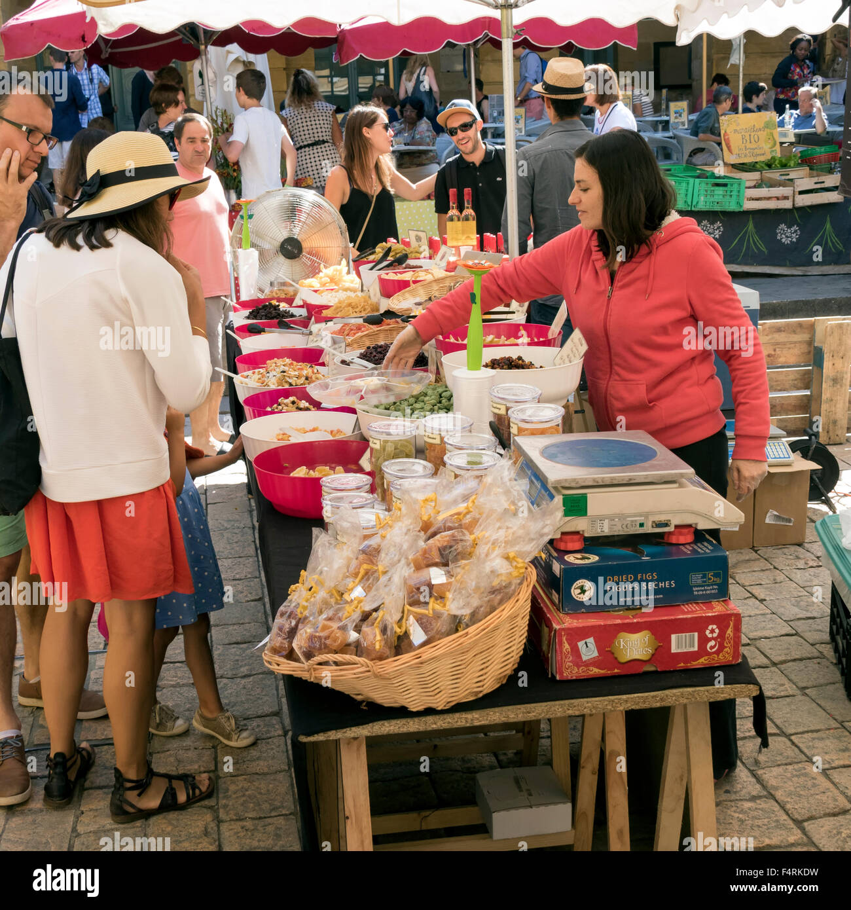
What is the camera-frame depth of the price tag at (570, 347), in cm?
281.2
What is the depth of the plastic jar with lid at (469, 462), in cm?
229.1
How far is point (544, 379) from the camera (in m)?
2.81
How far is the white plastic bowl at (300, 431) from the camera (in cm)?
313.9
